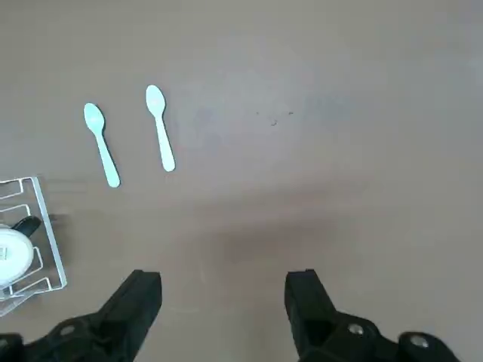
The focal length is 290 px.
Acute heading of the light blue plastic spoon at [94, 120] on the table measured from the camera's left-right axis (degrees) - 78°
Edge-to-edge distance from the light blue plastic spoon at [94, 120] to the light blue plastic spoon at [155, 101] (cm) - 8.4 centimeters
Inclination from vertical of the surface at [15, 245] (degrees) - 54°
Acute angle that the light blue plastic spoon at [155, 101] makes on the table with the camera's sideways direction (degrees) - 79°
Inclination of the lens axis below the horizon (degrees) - 83°
